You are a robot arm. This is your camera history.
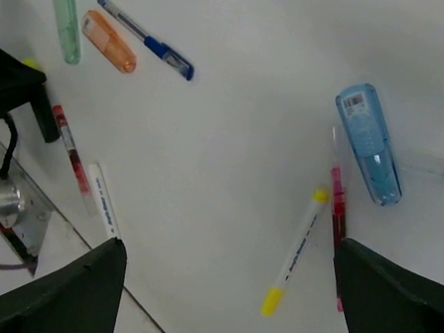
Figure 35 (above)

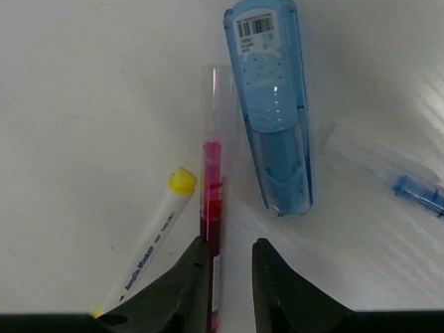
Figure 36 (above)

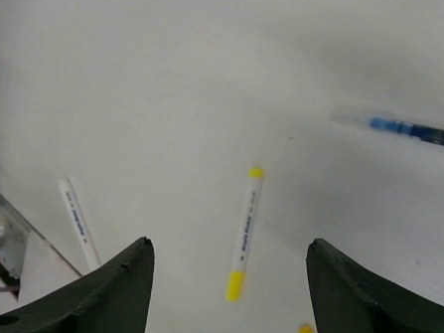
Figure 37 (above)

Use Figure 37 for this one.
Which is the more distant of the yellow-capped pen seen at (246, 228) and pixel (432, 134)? The yellow-capped pen seen at (246, 228) is deeper.
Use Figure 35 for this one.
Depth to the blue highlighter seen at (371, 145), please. The camera is 0.262 metres from the blue highlighter seen at (371, 145).
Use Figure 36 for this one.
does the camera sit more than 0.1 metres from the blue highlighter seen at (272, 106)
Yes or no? Yes
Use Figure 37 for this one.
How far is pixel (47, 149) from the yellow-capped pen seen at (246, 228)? Approximately 0.296 metres.
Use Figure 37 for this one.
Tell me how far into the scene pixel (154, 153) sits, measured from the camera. It's roughly 0.389 metres from the lens.
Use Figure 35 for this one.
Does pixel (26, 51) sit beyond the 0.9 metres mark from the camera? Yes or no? No
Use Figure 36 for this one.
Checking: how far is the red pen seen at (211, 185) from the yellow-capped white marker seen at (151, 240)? Roughly 0.046 metres.
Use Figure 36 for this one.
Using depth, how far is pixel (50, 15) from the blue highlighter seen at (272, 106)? About 0.115 metres.
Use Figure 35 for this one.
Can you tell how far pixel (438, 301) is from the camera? That's 0.082 metres.
